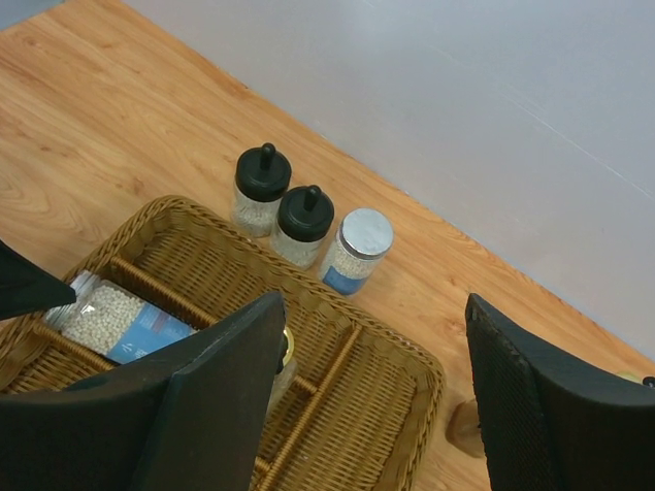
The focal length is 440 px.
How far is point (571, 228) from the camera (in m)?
0.601
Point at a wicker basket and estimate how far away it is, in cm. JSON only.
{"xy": [348, 427], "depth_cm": 50.0}
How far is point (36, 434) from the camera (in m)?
0.049
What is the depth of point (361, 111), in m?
0.625
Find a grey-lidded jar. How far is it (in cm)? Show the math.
Pixel: (262, 175)
Edge pixels: (235, 180), (281, 197)
Size in pixels = √((281 − 235)² + (197 − 180)²) = 49 px
Real size ≈ 5.4 cm
Depth = focal length × real size ÷ size in pixels = 440 × 5.4 ÷ 49 = 48.5 cm
